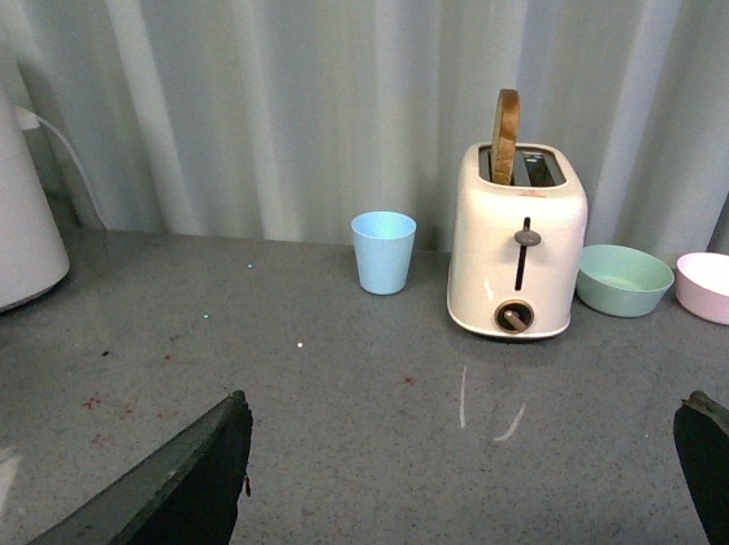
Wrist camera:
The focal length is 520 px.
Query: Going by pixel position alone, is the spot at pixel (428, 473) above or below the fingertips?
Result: below
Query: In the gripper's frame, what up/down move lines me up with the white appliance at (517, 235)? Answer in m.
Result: down: 0.113m
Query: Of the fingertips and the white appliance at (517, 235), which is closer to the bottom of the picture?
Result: the fingertips
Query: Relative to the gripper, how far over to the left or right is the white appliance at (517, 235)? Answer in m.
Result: right: 0.085m
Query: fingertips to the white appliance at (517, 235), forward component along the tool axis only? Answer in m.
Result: roughly 0.360m
